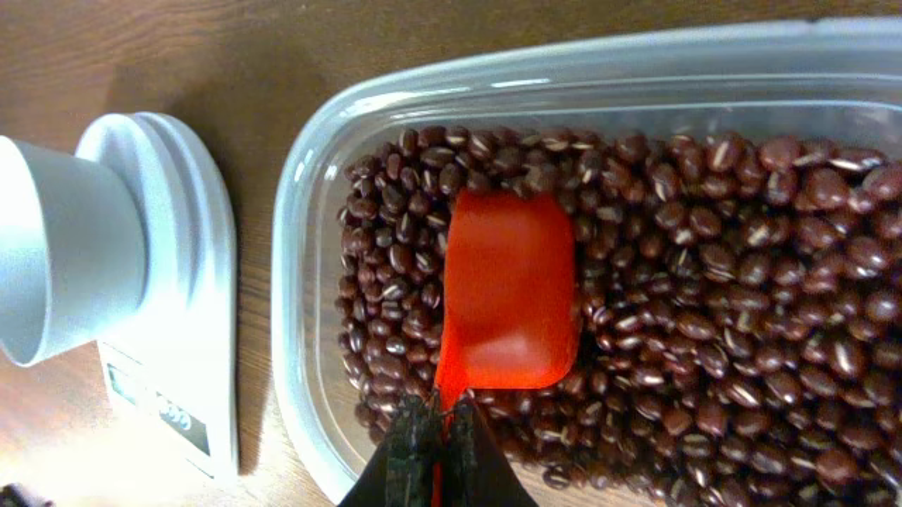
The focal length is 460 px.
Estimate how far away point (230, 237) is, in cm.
25.7
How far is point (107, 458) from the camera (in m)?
0.407
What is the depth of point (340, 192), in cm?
13.2
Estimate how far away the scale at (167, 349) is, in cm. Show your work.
True size ~ 21.5 cm
Edges: (145, 113), (186, 458)
Size in the image = sqrt((186 - 145)**2 + (458 - 113)**2) = 347 px
Depth = focal length * true size / size in the image = 460 * 21.5 / 347 = 28.5 cm
